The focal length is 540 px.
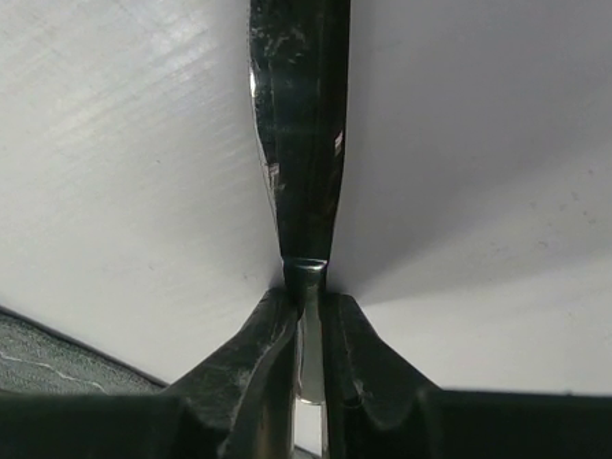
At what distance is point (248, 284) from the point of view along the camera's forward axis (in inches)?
5.64

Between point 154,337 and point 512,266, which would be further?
point 154,337

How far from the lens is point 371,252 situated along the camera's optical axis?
0.432 ft

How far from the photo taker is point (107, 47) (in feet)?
0.283

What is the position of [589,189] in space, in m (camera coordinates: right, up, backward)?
(0.060, 0.008, -0.112)

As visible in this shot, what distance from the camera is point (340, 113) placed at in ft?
0.310

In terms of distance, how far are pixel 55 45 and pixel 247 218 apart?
0.051 m

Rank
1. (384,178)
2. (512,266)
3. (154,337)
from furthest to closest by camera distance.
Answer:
(154,337) > (512,266) > (384,178)

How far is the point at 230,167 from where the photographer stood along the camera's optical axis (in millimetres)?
108

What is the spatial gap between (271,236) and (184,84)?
4.5 centimetres

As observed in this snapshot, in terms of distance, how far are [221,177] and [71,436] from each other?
3.25 inches

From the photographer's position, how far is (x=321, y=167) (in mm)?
103

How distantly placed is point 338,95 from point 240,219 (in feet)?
0.136

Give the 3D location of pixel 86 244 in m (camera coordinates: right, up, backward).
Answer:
(-0.052, -0.004, -0.130)

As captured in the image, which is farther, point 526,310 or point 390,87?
point 526,310

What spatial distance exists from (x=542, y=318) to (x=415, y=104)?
9.5 centimetres

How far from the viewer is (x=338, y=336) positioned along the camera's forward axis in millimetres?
104

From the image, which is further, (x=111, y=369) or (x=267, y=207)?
(x=111, y=369)

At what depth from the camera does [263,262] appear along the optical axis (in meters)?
0.135

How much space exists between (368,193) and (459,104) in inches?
1.10

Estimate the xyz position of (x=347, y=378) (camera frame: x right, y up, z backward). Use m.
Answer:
(0.006, -0.023, -0.083)

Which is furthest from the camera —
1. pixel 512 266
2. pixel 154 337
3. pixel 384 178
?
pixel 154 337

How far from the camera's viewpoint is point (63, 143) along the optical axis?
0.103m
